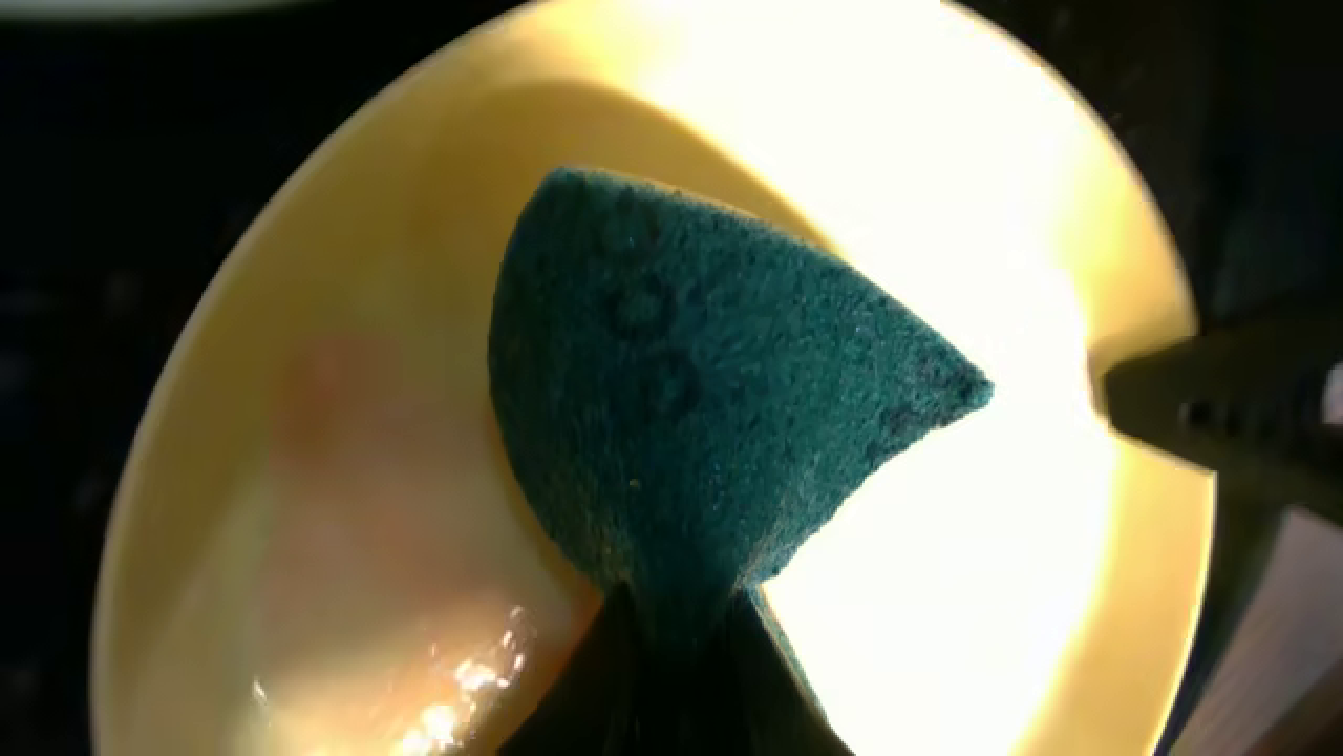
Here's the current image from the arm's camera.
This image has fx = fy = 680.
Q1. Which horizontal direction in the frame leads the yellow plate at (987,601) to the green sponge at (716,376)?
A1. Left.

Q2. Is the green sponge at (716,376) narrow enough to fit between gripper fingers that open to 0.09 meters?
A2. Yes.

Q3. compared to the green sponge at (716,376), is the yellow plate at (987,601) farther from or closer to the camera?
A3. Farther.

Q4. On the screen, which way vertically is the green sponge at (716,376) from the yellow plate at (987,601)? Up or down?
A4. Up.

